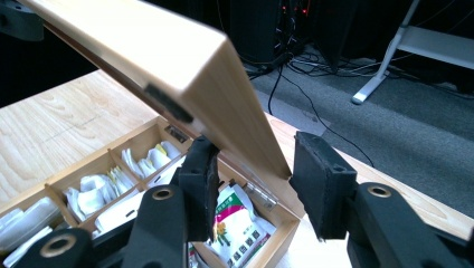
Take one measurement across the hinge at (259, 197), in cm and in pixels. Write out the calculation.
Physical size ≈ 3.5 cm
Edges: (245, 186), (273, 207)
Size in pixels = sqrt((273 - 245)^2 + (207 - 186)^2) = 35 px
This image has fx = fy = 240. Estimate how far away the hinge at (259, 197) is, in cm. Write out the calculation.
Depth = focal length * physical size / size in pixels = 240 * 3.5 / 35 = 24.0 cm
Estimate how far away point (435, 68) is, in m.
1.693
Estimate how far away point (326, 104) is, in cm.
154.4
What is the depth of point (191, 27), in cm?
4.9
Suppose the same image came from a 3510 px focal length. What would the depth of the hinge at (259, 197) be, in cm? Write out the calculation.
Depth = focal length * physical size / size in pixels = 3510 * 3.5 / 35 = 351.0 cm
